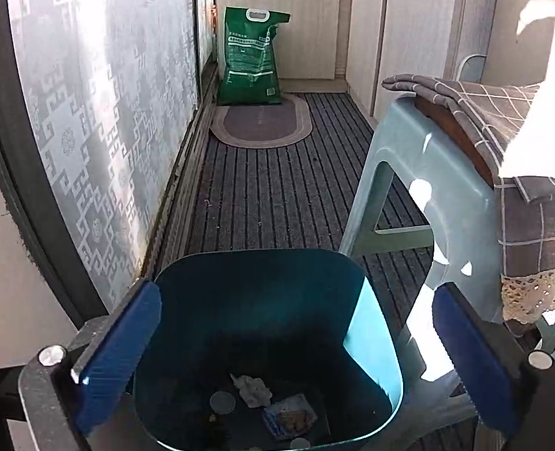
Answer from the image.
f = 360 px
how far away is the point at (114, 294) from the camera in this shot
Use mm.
434 millimeters.
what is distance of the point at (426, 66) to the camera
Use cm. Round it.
75 centimeters.
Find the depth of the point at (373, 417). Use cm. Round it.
32 centimeters.
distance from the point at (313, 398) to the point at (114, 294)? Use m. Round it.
0.33 meters.
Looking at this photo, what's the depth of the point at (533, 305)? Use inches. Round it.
8 inches.
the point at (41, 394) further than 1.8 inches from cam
Yes.
